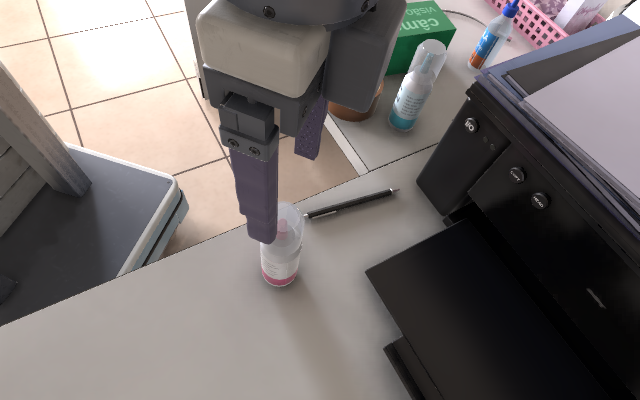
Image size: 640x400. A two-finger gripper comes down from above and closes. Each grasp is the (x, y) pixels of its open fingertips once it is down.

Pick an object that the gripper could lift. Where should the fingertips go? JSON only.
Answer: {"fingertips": [[402, 59], [446, 76]]}

